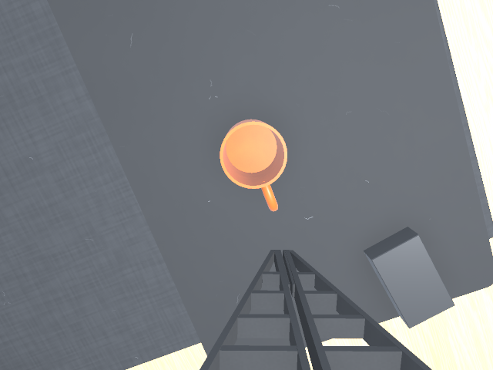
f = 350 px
To bring the tool in line with the box at (409, 277), nudge it right.
For a straight-on approach to the mug at (254, 156), shift the end effector 4 millimeters to the left and 8 millimeters up.
Taken left-right from the claw, the spot at (144, 138) is located 133 millimeters to the left.
Depth-wise, along the approach, the mug at (254, 156) lies in front of the fingers by 271 millimeters.
Along the camera's viewing axis, the box at (409, 277) is 424 millimeters out.
To be in line with the spot at (95, 180), the fingertips should slide 194 millimeters to the left.
The axial distance from the jaws to the spot at (95, 180) is 274 millimeters.
